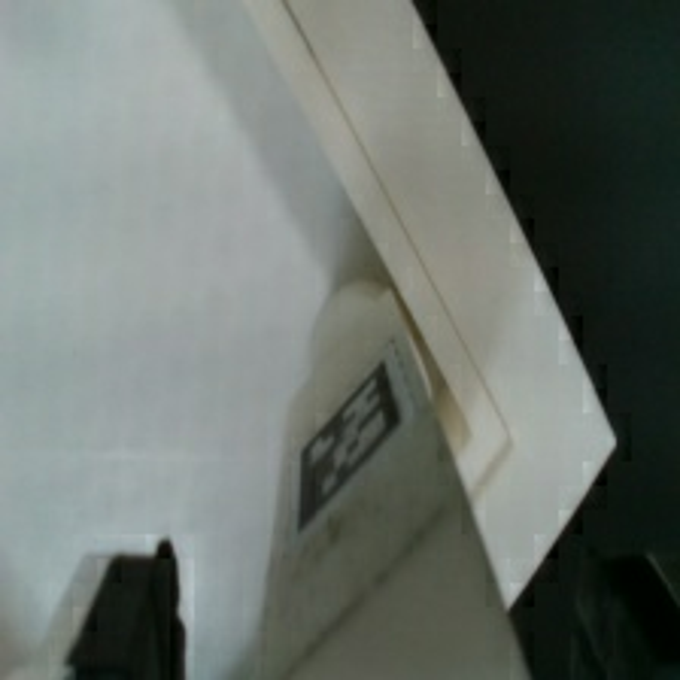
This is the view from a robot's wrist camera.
Is distance camera to the point at (x=508, y=456) smaller than 32cm? -> yes
What is the distance between the camera and the point at (x=189, y=171)? -> about 13.4cm
I'd like to know which is nearer the camera: the point at (x=280, y=417) or the point at (x=444, y=302). -> the point at (x=444, y=302)
the depth at the point at (x=560, y=147)? -> about 14.2cm
Estimate the camera's range to the point at (x=31, y=262). -> about 13.5cm
